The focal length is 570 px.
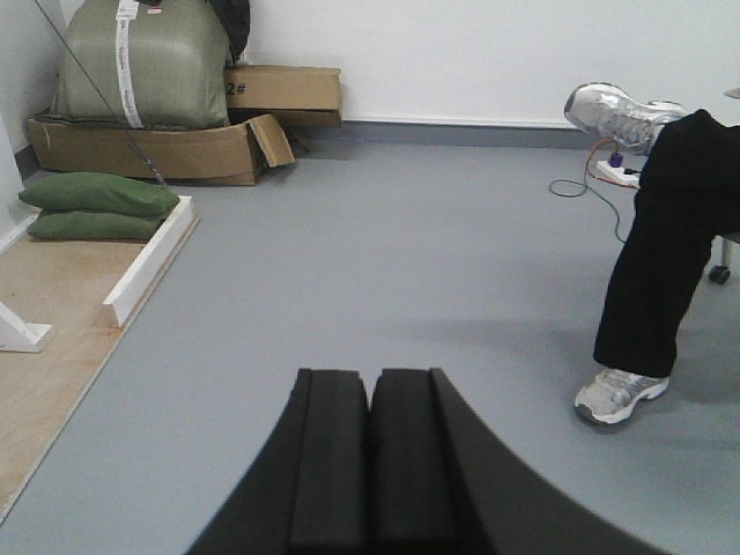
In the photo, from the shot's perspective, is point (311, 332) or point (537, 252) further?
point (537, 252)

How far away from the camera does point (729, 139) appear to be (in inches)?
42.07

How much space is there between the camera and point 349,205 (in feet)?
7.377

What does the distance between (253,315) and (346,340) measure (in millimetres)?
288

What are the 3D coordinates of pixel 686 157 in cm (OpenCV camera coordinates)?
(61.5, -19.9, 112.0)

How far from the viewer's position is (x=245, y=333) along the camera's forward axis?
156.5 cm

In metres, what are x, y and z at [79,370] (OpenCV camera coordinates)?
(-0.705, 0.269, 1.412)

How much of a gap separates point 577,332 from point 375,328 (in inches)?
22.14

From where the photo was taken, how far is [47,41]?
2.497 meters

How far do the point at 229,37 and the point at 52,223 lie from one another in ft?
3.464

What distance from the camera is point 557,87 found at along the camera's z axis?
8.611 ft

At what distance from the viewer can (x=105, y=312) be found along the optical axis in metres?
1.606

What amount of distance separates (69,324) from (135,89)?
997 millimetres

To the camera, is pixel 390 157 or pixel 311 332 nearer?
pixel 311 332

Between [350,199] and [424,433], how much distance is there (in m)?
2.197

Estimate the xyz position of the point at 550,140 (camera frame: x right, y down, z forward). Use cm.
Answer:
(87.2, -57.5, 275.5)

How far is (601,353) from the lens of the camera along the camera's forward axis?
1.360 meters

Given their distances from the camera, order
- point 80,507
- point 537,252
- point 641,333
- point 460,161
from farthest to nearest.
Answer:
point 460,161, point 537,252, point 641,333, point 80,507

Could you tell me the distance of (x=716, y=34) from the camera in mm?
2447

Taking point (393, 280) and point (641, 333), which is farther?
point (393, 280)

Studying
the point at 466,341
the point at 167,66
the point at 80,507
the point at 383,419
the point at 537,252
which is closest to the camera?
the point at 383,419

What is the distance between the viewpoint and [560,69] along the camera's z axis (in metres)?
2.581

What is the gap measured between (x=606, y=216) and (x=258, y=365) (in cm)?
147.2
